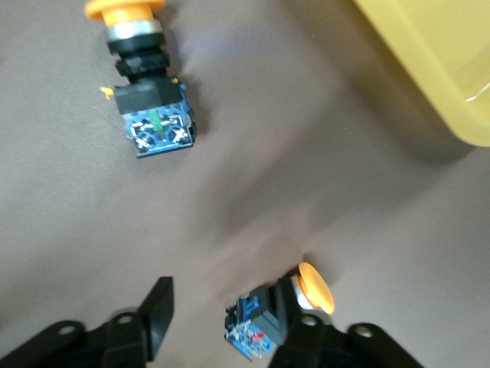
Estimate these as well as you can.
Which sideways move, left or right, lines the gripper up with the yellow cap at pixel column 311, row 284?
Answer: Right.
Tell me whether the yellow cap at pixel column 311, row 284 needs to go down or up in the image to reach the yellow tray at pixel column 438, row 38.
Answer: Up.
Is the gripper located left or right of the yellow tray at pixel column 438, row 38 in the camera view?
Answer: Left.
